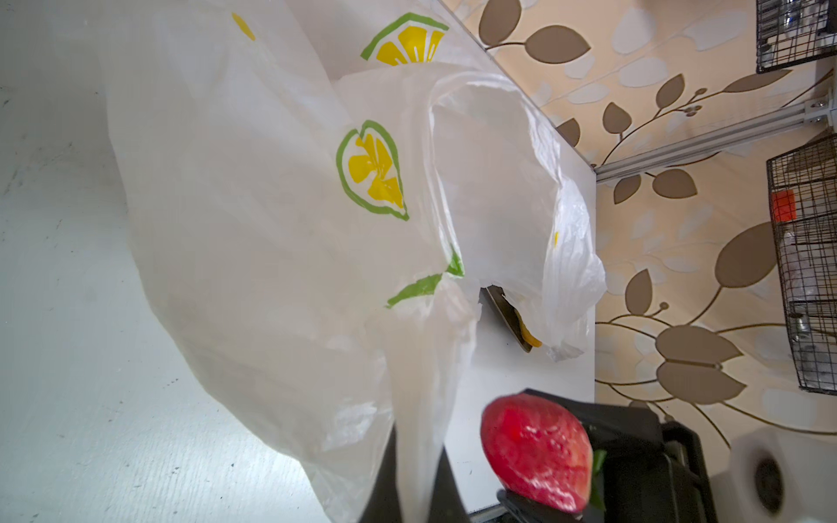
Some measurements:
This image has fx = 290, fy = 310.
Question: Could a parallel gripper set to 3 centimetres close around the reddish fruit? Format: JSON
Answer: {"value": false}

